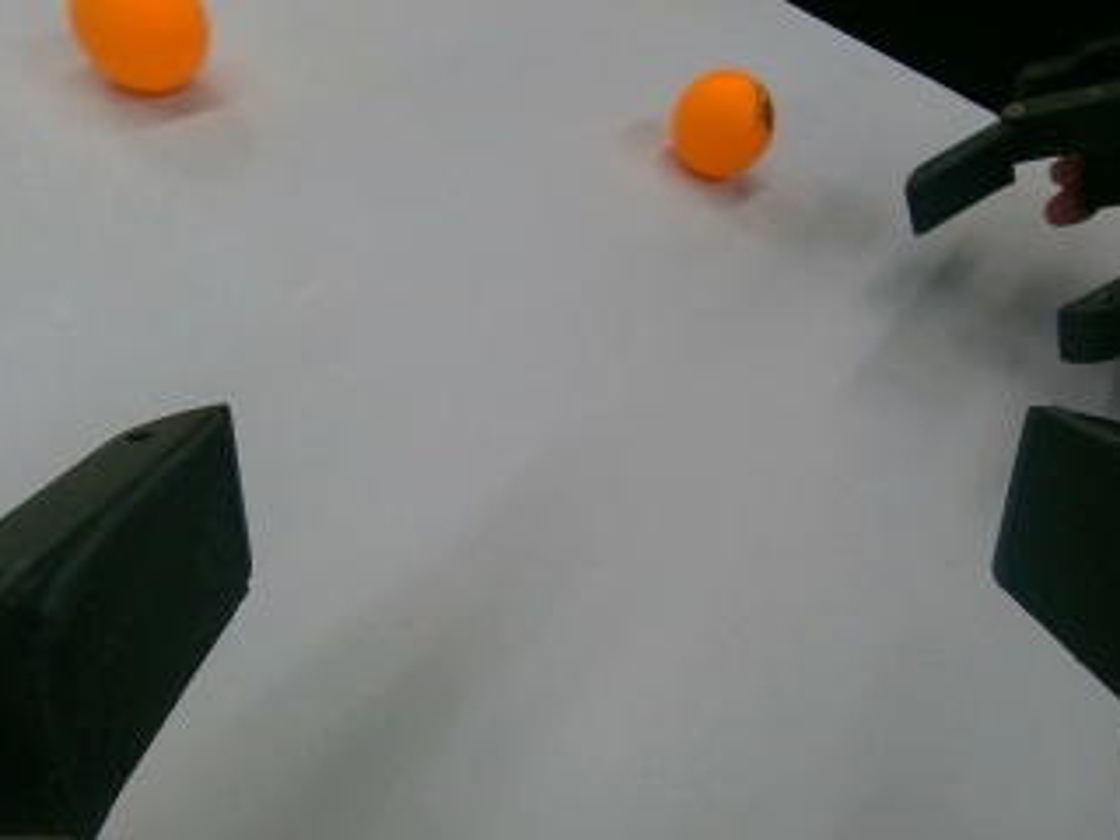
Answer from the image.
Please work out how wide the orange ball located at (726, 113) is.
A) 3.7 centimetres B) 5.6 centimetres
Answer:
A)
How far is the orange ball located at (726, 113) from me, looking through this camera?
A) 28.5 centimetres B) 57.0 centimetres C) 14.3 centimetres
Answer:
A)
